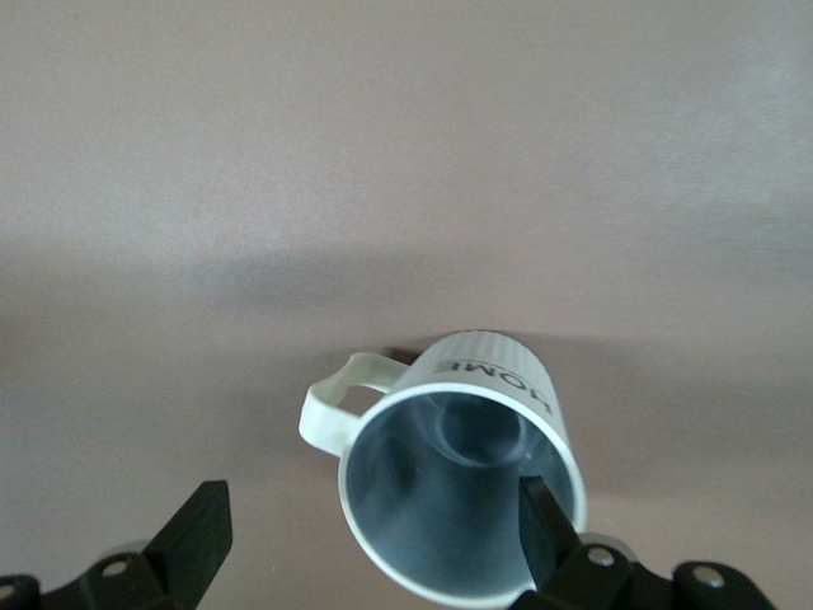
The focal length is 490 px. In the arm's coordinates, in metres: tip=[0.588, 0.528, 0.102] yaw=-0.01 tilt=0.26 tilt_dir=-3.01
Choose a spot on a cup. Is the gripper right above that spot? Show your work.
Cup: pixel (464, 422)
Going straight down, the gripper lands at: (427, 405)
Offset right in the image ≈ 0.017 m
Offset up in the image ≈ -0.010 m
Image right, in the arm's axes = (cos(yaw), sin(yaw)) = (cos(-0.01), sin(-0.01)) = (1.000, -0.010)
Image up, in the arm's axes = (-sin(yaw), cos(yaw)) = (0.010, 1.000)
Move = offset right × image right + offset up × image up = 0.017 × (1.000, -0.010) + (-0.010) × (0.010, 1.000) = (0.017, -0.010) m
Target = tip + move = (0.588, 0.528) + (0.017, -0.010) = (0.605, 0.518) m
Distance to move = √(0.017² + (-0.010)²) = 0.01972 m
Lined up (within 0.02 m)? 0.01972 < 0.02, so yes
